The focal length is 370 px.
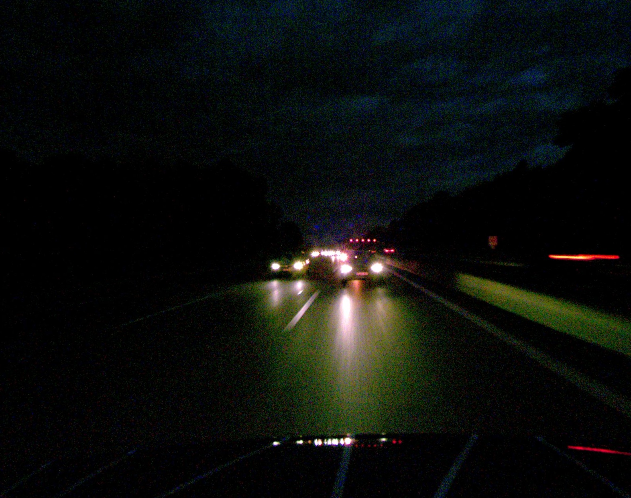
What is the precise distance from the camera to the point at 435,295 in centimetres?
1171

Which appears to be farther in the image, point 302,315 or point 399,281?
point 399,281

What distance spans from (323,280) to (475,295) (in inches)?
391

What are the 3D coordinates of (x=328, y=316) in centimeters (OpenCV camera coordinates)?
(32, 167, 907)

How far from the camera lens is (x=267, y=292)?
14757mm

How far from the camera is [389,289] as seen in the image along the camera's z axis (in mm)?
14077

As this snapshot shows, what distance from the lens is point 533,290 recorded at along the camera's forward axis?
270 inches

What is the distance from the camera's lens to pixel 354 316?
28.9 ft

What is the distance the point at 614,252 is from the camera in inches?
554

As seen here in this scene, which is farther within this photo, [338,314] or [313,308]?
[313,308]

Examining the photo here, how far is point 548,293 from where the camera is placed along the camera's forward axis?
6.35m

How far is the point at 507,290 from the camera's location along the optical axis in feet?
26.5

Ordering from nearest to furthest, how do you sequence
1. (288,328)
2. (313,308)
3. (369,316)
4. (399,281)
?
(288,328)
(369,316)
(313,308)
(399,281)

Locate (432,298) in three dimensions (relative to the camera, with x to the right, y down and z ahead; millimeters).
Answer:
(3664, 1547, 11154)

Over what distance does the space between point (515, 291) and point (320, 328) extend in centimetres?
436

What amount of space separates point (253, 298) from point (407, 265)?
45.2ft

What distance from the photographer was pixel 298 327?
25.9 feet

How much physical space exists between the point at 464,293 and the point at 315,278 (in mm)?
11220

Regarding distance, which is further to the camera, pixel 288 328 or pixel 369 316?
pixel 369 316

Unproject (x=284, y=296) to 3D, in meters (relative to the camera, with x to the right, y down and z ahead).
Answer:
(-1.13, 1.74, 13.48)

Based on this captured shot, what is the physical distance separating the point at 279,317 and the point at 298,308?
1293 millimetres

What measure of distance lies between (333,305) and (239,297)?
14.3ft

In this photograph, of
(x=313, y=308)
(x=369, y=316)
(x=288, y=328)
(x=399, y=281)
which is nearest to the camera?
(x=288, y=328)
